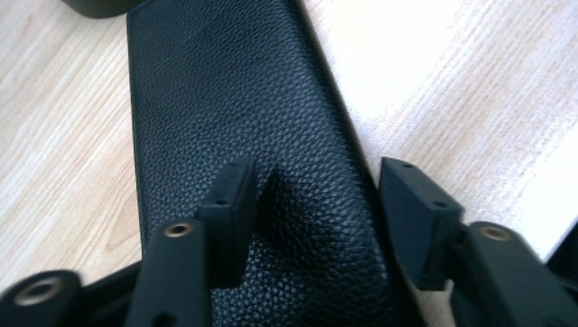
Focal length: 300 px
Need the farther of the black leather case at (232, 96) and the surface at (379, 235) from the camera.
The black leather case at (232, 96)

Need the closer of the surface at (109, 61) and the surface at (14, 274) to the camera.
The surface at (14, 274)

Please compare the surface at (221, 183) and the surface at (146, 86) and say which is nearer to the camera.
The surface at (221, 183)

how far apart the black leather case at (232, 96) and the surface at (14, 274)
164 millimeters

